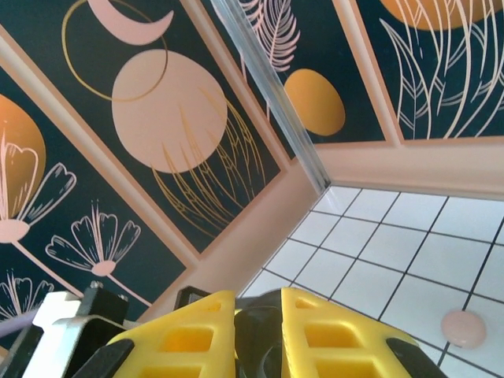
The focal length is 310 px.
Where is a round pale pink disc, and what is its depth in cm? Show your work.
Position in the image: (462, 327)
Edge pixels: (463, 311), (463, 347)
Span in the image = 347 − 311 = 36 px
Real span ≈ 4.8 cm
Distance from the camera = focal length × real span ÷ span in the image = 310 × 4.8 ÷ 36 = 41.3 cm
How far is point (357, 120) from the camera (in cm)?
69.2
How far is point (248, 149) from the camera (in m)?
0.777
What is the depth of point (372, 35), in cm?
53.9
